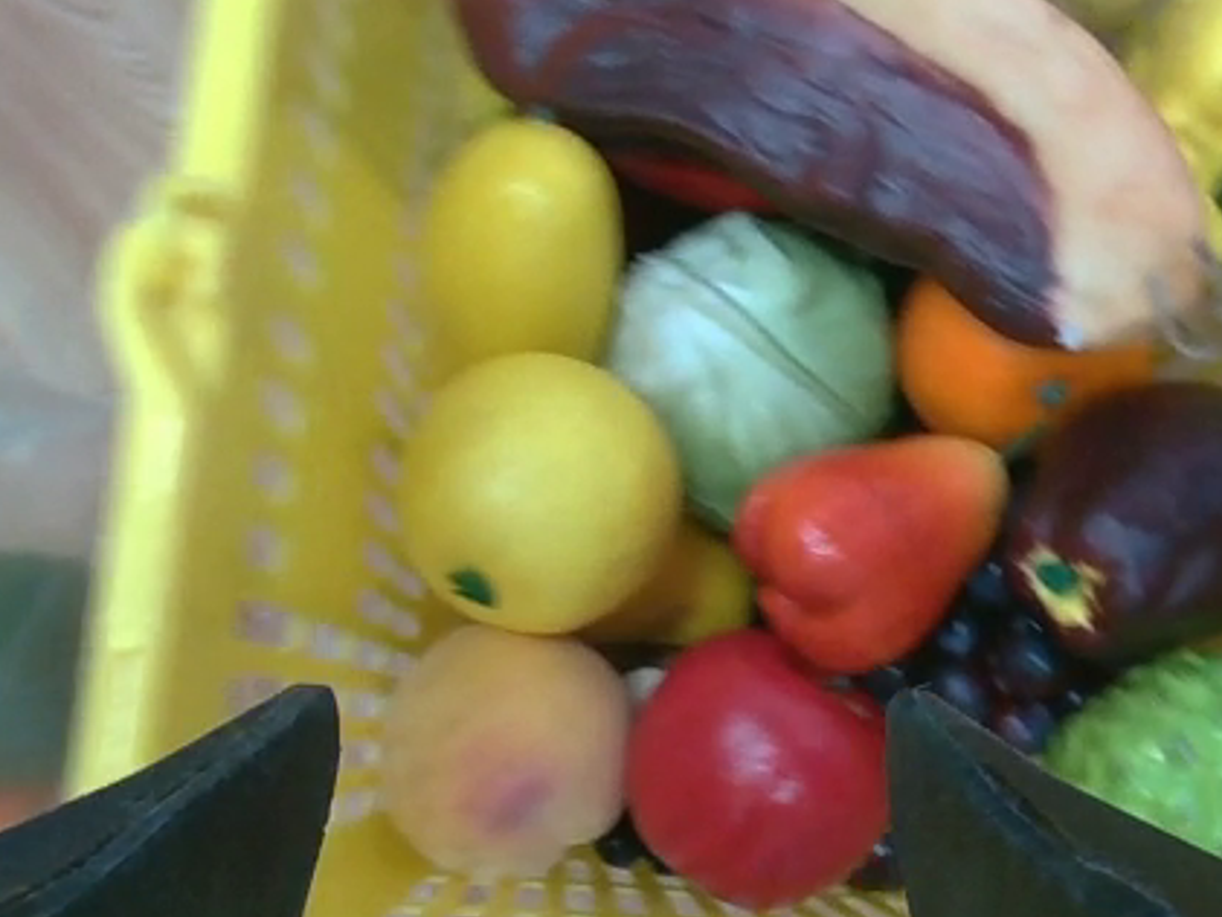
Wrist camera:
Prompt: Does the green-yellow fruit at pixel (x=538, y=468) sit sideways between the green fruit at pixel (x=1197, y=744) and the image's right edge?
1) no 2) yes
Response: 1) no

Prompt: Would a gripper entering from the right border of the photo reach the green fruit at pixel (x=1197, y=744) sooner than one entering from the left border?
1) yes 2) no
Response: 1) yes

